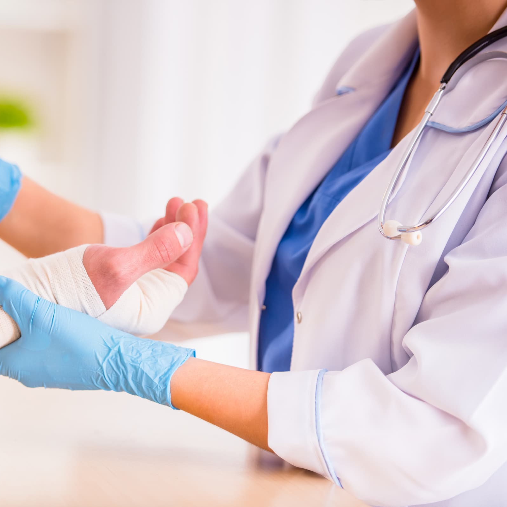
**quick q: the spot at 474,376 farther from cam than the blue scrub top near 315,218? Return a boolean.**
False

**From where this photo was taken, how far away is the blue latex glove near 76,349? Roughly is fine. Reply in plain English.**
The blue latex glove near 76,349 appears at a camera distance of 74 cm.

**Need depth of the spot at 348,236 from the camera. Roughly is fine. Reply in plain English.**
Looking through the camera, the spot at 348,236 is about 78 cm away.

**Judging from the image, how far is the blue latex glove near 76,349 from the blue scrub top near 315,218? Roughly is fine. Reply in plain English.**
The distance of the blue latex glove near 76,349 from the blue scrub top near 315,218 is about 29 cm.

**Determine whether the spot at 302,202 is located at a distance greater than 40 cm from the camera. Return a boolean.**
True

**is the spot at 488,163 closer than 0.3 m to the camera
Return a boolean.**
False

